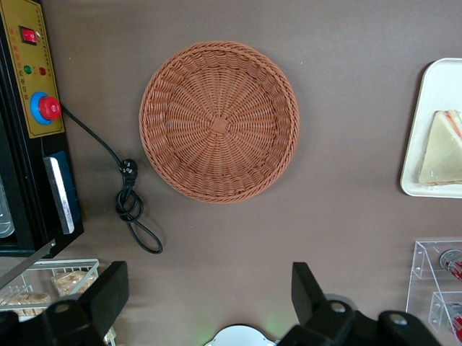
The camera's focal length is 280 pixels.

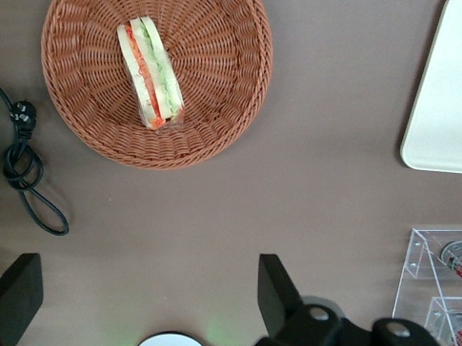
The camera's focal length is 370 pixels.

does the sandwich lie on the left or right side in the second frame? left
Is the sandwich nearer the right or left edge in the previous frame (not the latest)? right
